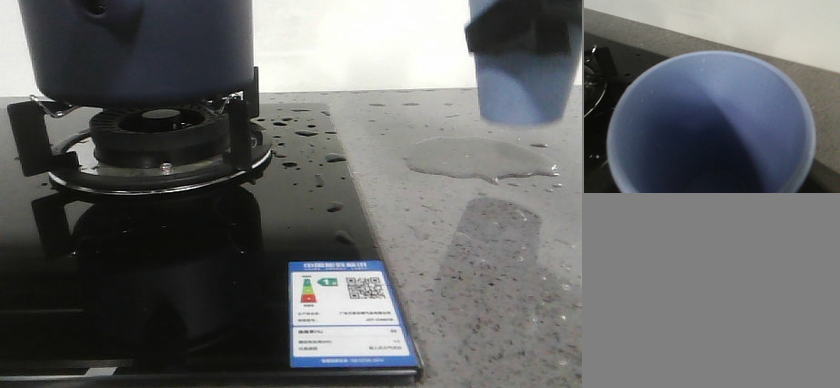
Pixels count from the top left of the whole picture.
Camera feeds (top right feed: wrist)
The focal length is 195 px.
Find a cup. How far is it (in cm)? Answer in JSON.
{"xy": [712, 121], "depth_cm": 13.8}
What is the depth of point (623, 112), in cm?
8.7
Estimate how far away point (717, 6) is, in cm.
38.5
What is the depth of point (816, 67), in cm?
37.8
